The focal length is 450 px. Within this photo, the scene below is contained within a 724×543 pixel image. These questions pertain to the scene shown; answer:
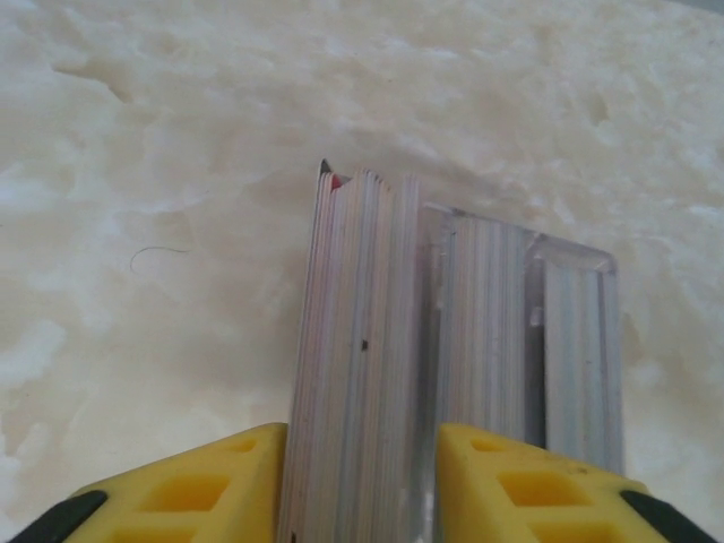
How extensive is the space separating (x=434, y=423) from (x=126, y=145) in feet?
0.489

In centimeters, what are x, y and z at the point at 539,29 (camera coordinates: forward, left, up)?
(22.6, -9.1, 12.7)

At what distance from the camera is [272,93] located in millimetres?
184

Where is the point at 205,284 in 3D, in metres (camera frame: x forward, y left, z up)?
(0.160, 0.056, -0.003)

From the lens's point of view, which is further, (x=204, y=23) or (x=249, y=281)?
(x=204, y=23)

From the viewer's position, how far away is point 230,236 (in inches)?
6.54

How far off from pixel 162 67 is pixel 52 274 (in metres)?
0.090

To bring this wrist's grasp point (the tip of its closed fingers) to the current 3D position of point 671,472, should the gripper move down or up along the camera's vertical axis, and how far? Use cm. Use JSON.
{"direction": "down", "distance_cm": 4.7}

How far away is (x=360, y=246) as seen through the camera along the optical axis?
0.095m

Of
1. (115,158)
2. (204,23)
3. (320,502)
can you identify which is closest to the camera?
(320,502)

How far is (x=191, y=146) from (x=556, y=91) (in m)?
0.174

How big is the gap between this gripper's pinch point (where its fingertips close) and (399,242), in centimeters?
4.4

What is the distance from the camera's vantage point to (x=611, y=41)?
0.776 ft

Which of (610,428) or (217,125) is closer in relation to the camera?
(610,428)

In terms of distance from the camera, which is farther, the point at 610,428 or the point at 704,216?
the point at 704,216

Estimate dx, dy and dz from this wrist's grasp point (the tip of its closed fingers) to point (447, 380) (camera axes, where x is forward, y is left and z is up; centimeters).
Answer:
(0.5, -1.8, 1.2)

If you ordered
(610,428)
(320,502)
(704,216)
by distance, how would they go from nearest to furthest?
1. (320,502)
2. (610,428)
3. (704,216)

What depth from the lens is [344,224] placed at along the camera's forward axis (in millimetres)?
97

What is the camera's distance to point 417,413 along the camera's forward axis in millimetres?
94

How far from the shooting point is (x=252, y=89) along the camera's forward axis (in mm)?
182

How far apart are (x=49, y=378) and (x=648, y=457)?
8.98 inches

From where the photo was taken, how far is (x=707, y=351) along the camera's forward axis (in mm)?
203

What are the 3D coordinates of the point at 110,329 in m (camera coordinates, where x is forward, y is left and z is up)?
(0.149, 0.085, -0.018)

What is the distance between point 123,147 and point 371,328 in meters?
0.132

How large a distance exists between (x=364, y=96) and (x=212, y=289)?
10.5 centimetres

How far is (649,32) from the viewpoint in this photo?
24.5cm

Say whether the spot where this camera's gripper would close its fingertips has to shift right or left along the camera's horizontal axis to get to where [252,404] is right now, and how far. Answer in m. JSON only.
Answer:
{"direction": "left", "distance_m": 0.039}
